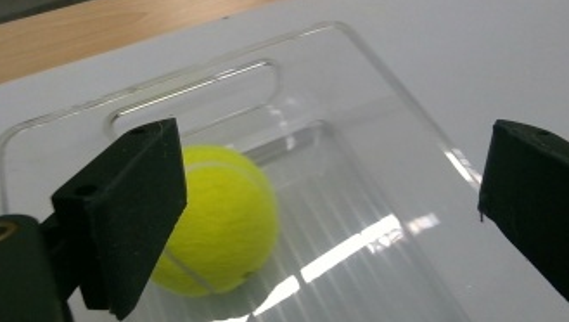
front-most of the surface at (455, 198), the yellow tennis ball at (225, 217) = The yellow tennis ball at (225, 217).
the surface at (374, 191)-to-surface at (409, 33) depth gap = 7 centimetres.
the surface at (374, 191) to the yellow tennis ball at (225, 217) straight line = 10 centimetres.
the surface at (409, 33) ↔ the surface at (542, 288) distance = 20 centimetres.
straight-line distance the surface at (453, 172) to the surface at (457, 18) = 15 centimetres.
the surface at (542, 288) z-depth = 18 centimetres.
